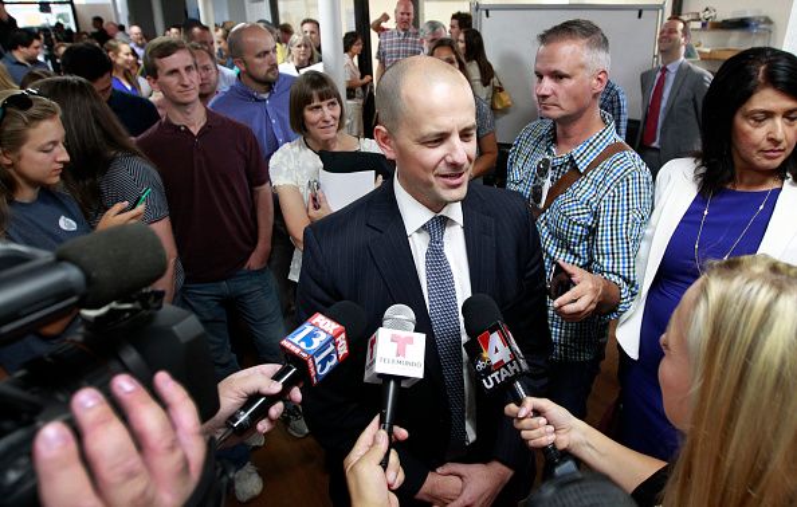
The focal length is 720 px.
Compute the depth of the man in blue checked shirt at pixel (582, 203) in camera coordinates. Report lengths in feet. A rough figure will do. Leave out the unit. 5
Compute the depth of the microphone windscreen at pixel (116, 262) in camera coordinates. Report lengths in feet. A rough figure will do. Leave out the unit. 2
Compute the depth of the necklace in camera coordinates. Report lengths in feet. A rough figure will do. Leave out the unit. 4
